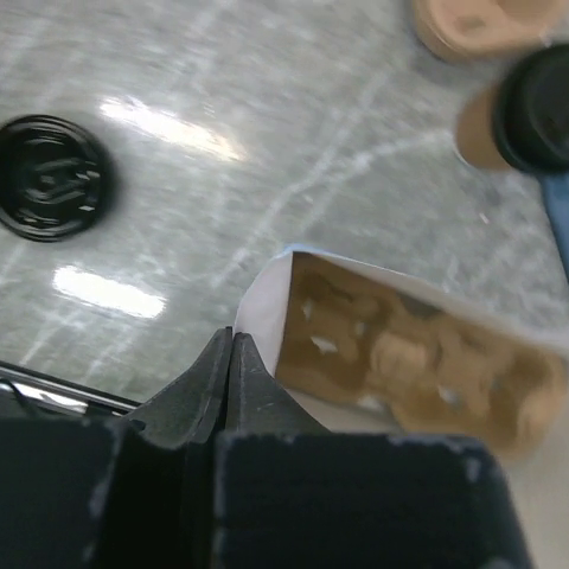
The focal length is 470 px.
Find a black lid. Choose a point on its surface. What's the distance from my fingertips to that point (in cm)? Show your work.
Where the fingertips would meet: pixel (236, 342), depth ~ 14.9 cm
Black lid: pixel (46, 178), depth ~ 34.0 cm
Forward = object depth - fingertip depth = 34.0 - 14.9 = 19.1 cm
Right of the fingertips ~ -14.7 cm
Down from the fingertips ~ -9.8 cm
Total distance = sqrt(forward**2 + right**2 + down**2) = sqrt(19.1**2 + (-14.7)**2 + (-9.8)**2) = 26.0 cm
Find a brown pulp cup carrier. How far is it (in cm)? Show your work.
Location: (478, 32)
Edges: (416, 30), (548, 30)
Apparent span = 548 - 416 = 132 px
Actual span ~ 9.1 cm
Depth = focal length * actual span / apparent span = 470 * 9.1 / 132 = 32.4 cm
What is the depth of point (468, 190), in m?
0.403
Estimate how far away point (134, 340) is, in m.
0.400
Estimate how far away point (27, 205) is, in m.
0.339
